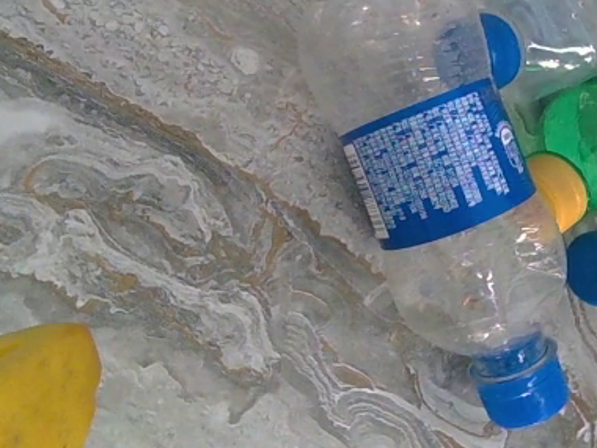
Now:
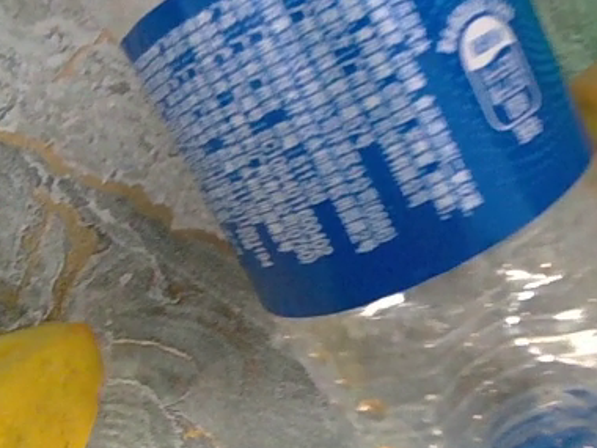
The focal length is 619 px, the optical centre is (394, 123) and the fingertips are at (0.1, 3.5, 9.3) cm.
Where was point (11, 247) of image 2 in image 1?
[248, 233]
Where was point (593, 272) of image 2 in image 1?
[543, 232]
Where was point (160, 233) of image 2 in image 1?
[315, 235]
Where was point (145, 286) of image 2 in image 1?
[307, 263]
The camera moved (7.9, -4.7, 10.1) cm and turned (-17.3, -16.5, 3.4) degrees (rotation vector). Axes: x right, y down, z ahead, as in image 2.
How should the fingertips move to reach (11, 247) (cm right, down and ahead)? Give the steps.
Match in image 1: (248, 233)
Lens distortion: small
With the camera's turn undone = (248, 233) rotated by (17.3, 16.5, -3.4) degrees = (432, 46)
Parallax in x = 432 − 11 = 421 px
Pixels from centre = 432 − 394 = 38 px
Depth = (focal length × move right − pixels from centre × move ahead) ÷ parallax = (619 × 7.9 − 38 × 10.1) ÷ 421 = (4890.1 − 383.8) ÷ 421 = 4506.3 ÷ 421 = 10.7 cm
Right of the camera = (x − centre x) × depth ÷ focal length = (11 − 394) × 10.7 ÷ 619 = -6.6 cm
Down from the camera = (y − centre y) × depth ÷ focal length = (247 − 123) × 10.7 ÷ 619 = 2.1 cm
From the fingertips = (right, down, depth) − fingertips = (-6.6, 2.1, 10.7) − (0.1, 3.5, 9.3) = (-6.7, -1.4, 1.4) cm
Between the fingers? no
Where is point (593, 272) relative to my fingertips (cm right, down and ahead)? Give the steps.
Match in image 1: (543, 232)
Lens distortion: small
With the camera's turn undone = (543, 232) rotated by (17.3, 16.5, -3.4) degrees = (753, 28)
Parallax in y = 28 − 272 = -244 px
Pixels from centre = 28 − 123 = -95 px
Depth = (focal length × move down − pixels from centre × move ahead) ÷ parallax = (619 × (-4.7) − (-95) × 10.1) ÷ (-244) = (-2909.3 − (-959.5)) ÷ (-244) = -1949.8 ÷ (-244) = 8.0 cm
Right of the camera = (x − centre x) × depth ÷ focal length = (593 − 394) × 8.0 ÷ 619 = 2.6 cm
Down from the camera = (y − centre y) × depth ÷ focal length = (272 − 123) × 8.0 ÷ 619 = 1.9 cm
From the fingertips = (right, down, depth) − fingertips = (2.6, 1.9, 8.0) − (0.1, 3.5, 9.3) = (2.5, -1.6, -1.3) cm
Between the fingers? no
